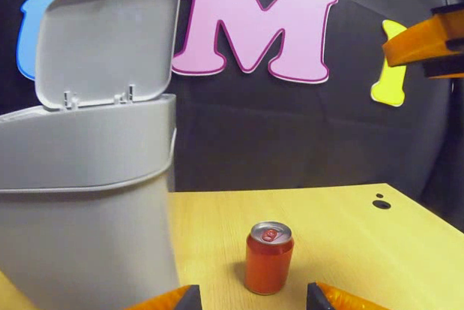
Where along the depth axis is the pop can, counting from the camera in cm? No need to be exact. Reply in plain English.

As far as I can tell, the pop can is 30 cm from the camera.

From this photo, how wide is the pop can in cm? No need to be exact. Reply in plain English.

A gripper closing on the pop can needs an opening of about 6 cm.

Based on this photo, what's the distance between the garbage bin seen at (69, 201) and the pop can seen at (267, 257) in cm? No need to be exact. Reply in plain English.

The straight-line distance between the garbage bin and the pop can is 25 cm.

